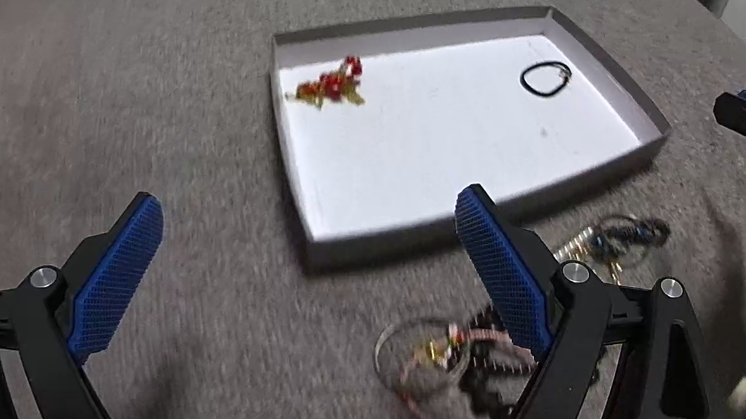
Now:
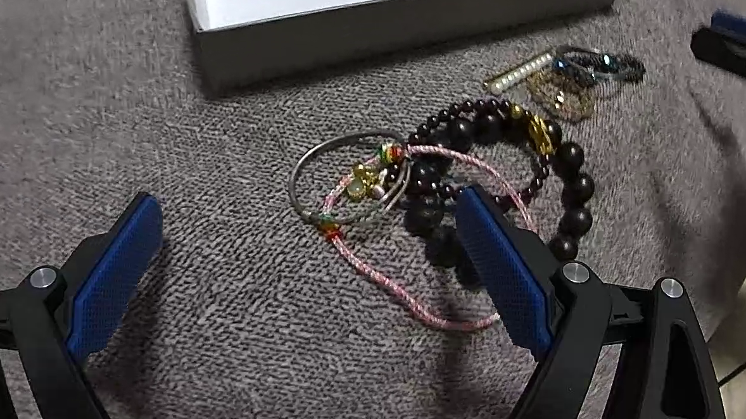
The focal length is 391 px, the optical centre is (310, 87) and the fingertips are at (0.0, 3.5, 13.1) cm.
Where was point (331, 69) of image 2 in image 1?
[411, 253]
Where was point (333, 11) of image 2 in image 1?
[422, 225]
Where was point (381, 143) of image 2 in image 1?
[448, 324]
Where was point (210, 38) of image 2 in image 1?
[321, 243]
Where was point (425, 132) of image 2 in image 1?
[484, 318]
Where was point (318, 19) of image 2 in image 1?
[411, 231]
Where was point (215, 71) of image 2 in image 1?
[317, 259]
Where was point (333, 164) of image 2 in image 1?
[409, 339]
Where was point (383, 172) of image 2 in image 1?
[448, 351]
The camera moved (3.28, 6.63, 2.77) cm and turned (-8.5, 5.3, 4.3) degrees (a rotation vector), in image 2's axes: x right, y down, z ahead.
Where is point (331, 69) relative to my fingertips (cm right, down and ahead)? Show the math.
In image 1: (411, 253)
Lens distortion: too large to triangulate
Depth ≈ 18.6 cm
Right of the camera = (x - centre x) × depth / focal length = (331 - 310) × 18.6 / 391 = 1.0 cm
Down from the camera = (y - centre y) × depth / focal length = (69 - 87) × 18.6 / 391 = -0.9 cm
Offset = (right, down, depth) - fingertips = (1.0, -0.9, 18.6) - (0.0, 3.5, 13.1) = (1.0, -4.4, 5.5) cm
Is that point where the fingertips would close? no
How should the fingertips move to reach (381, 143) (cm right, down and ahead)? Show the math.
In image 1: (448, 324)
Lens distortion: too large to triangulate
Depth ≈ 15.9 cm
Right of the camera = (x - centre x) × depth / focal length = (381 - 310) × 15.9 / 391 = 2.9 cm
Down from the camera = (y - centre y) × depth / focal length = (143 - 87) × 15.9 / 391 = 2.3 cm
Offset = (right, down, depth) - fingertips = (2.9, 2.3, 15.9) - (0.0, 3.5, 13.1) = (2.9, -1.2, 2.8) cm
Is that point where the fingertips would close? no
